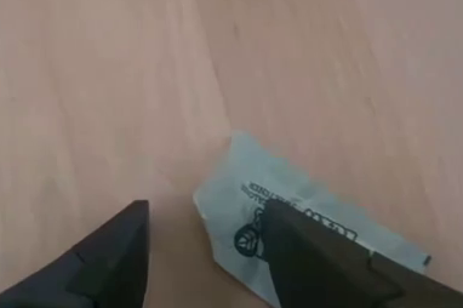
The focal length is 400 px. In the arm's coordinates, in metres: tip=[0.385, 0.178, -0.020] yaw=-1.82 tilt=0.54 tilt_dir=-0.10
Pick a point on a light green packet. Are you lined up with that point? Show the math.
Light green packet: pixel (290, 183)
Spot straight below the gripper: (212, 226)
Error right in the image ≈ 0.020 m
Error up in the image ≈ 0.011 m
Image right, in the arm's axes = (cos(yaw), sin(yaw)) = (cos(-1.82), sin(-1.82)) = (-0.247, -0.969)
Image up, in the arm's axes = (-sin(yaw), cos(yaw)) = (0.969, -0.247)
Move = error right × image right + error up × image up = 0.020 × (-0.247, -0.969) + 0.011 × (0.969, -0.247) = (0.006, -0.022) m
New position = tip + move = (0.385, 0.178) + (0.006, -0.022) = (0.391, 0.156) m
Length of the move = √(0.006² + (-0.022)²) = 0.023 m
Lined up (within 0.02 m)? 0.023 ≥ 0.02, so no
